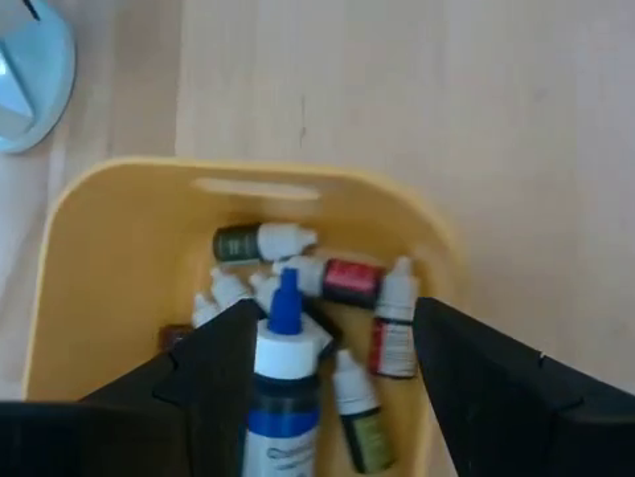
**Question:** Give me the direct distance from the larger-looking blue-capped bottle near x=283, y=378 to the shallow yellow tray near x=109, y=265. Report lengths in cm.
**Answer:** I'd say 8.7 centimetres.

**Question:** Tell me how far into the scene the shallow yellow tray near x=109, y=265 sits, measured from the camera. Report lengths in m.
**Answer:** That's 0.175 metres.

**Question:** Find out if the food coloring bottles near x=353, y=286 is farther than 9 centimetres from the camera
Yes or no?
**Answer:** yes

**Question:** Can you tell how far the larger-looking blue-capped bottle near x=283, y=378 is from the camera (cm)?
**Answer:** It's about 16.2 centimetres away.

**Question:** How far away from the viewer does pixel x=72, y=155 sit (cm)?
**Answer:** That's 25.2 centimetres.

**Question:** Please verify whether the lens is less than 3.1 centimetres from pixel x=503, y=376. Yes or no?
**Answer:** no

